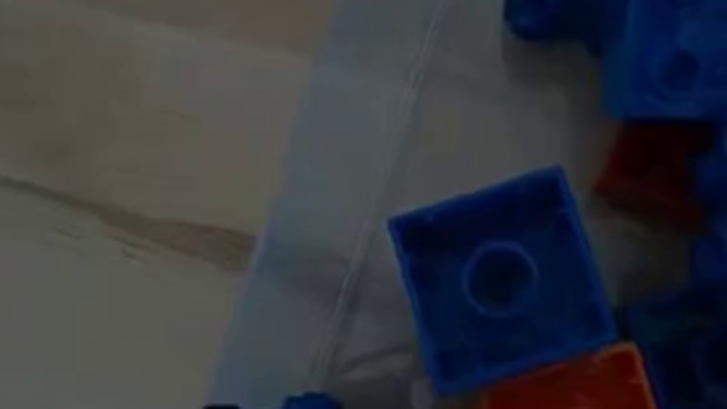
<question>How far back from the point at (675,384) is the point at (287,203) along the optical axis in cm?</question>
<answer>4.3</answer>
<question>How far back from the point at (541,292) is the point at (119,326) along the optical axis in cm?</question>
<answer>5.6</answer>
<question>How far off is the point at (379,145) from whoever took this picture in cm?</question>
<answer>20.3</answer>
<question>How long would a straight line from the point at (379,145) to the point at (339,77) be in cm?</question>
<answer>1.9</answer>
